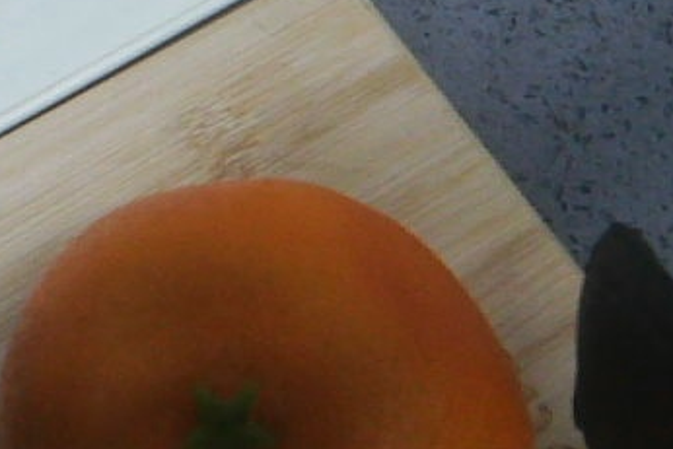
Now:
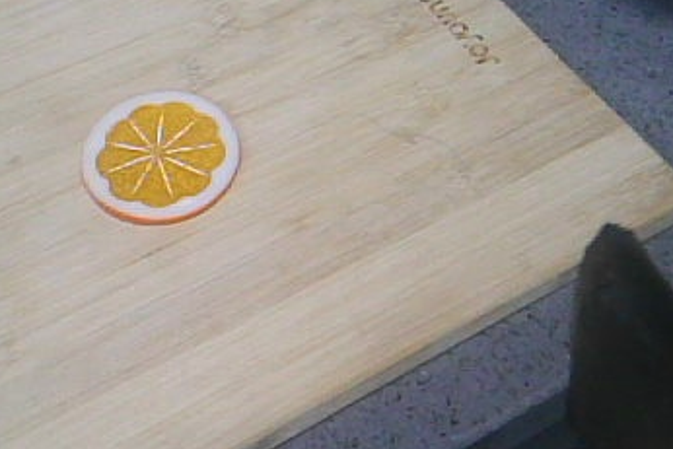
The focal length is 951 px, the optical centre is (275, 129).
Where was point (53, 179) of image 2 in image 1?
out of view
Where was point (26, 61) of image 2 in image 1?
out of view
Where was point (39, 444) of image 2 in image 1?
out of view
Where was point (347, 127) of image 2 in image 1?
out of view
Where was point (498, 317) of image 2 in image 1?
out of view
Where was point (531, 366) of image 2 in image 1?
out of view
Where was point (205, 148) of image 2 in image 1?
out of view
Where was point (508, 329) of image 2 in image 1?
out of view
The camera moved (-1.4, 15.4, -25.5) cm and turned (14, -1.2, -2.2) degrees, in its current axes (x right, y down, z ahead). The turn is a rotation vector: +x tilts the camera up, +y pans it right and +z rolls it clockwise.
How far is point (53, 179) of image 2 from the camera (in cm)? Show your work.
Match in image 1: out of view, so can't triangulate
Depth ≈ 34.4 cm
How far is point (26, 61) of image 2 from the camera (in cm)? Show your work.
Match in image 1: out of view, so can't triangulate
Depth ≈ 38.0 cm
